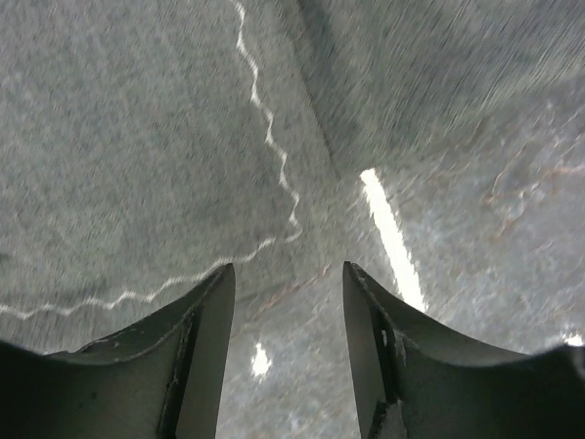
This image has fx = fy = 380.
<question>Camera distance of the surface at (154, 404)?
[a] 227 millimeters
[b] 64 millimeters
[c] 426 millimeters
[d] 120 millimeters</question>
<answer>b</answer>
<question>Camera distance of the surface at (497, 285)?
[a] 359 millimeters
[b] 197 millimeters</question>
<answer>b</answer>
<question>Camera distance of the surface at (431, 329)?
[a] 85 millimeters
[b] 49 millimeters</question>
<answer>a</answer>
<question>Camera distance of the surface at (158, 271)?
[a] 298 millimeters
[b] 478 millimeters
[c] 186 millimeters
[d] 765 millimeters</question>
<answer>c</answer>
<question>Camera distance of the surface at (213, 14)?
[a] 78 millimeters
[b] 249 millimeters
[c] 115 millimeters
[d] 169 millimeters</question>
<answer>d</answer>
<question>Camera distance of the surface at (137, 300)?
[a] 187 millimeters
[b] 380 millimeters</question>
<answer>a</answer>
